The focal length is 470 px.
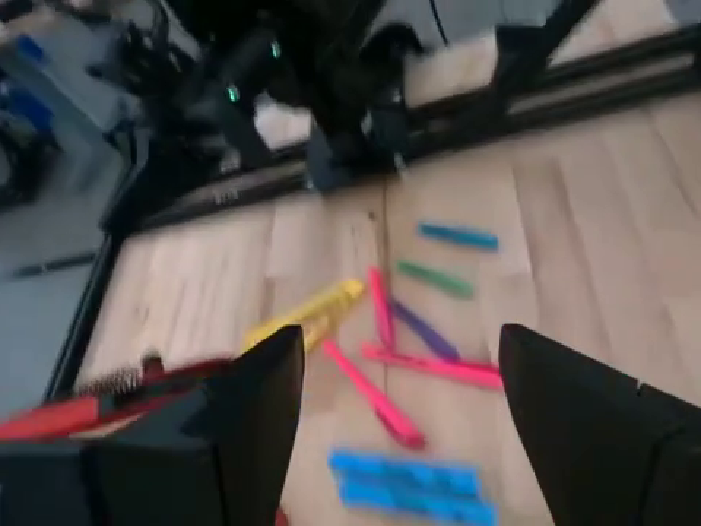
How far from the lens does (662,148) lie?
1.359 feet

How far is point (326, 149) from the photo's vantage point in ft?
1.76

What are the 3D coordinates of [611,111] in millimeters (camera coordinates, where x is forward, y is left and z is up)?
(455, -256, 148)

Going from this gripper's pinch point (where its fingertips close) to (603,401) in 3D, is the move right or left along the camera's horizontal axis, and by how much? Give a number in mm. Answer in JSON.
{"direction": "right", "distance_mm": 24}

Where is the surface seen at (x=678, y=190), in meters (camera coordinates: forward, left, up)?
(0.388, -0.276, 0.061)

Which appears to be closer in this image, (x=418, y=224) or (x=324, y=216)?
(x=418, y=224)

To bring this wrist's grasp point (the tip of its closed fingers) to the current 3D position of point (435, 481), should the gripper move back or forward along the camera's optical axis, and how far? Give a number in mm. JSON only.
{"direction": "forward", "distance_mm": 230}

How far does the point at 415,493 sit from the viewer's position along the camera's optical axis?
1.122ft

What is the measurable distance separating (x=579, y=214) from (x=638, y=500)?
0.40m

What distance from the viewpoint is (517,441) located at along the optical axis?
341 mm

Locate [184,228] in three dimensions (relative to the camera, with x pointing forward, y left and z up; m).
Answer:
(0.630, 0.219, 0.045)

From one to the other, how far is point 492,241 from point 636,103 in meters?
0.20

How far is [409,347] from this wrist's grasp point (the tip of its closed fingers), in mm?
310

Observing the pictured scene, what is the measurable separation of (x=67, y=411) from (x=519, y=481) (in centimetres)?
28.9

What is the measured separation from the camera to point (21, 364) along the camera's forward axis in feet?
6.65

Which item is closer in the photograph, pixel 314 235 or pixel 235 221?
pixel 314 235

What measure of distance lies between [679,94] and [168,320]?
582 millimetres

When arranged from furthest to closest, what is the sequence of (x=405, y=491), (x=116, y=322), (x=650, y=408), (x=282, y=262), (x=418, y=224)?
(x=116, y=322) > (x=282, y=262) > (x=418, y=224) > (x=405, y=491) > (x=650, y=408)

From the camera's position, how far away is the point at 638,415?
0.06 m

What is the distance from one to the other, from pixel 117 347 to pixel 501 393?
44.3cm

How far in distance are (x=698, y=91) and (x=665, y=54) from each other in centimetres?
4.9

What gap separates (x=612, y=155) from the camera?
430mm

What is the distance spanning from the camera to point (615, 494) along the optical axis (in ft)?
0.21

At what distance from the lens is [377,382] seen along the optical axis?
0.41 m

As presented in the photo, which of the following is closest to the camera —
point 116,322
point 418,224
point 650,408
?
point 650,408

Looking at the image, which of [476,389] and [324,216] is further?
[324,216]

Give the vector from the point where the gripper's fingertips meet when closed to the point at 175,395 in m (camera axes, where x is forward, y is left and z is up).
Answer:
(0.060, 0.075, -0.027)
